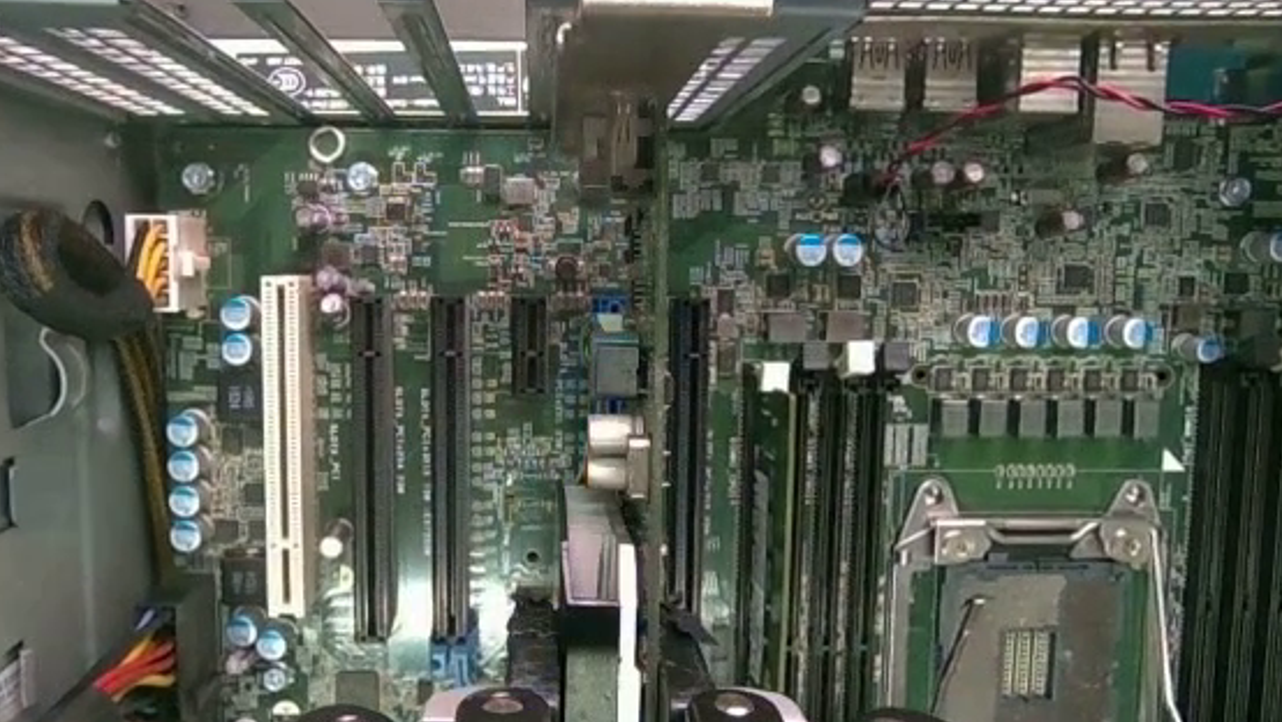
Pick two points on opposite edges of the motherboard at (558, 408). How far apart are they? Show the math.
Real size ≈ 27.6 cm
Opposite edges: (169, 375), (1197, 464)
Size in pixels = √((1197 − 169)² + (464 − 375)²) = 1032 px
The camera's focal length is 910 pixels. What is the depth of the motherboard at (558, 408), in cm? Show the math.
Depth = focal length × real size / size in pixels = 910 × 27.6 / 1032 = 24.3 cm
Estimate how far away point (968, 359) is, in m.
0.240
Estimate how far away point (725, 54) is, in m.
0.153
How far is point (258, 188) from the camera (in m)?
0.233
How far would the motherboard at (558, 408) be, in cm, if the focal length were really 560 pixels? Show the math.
Depth = focal length × real size / size in pixels = 560 × 27.6 / 1032 = 15.0 cm
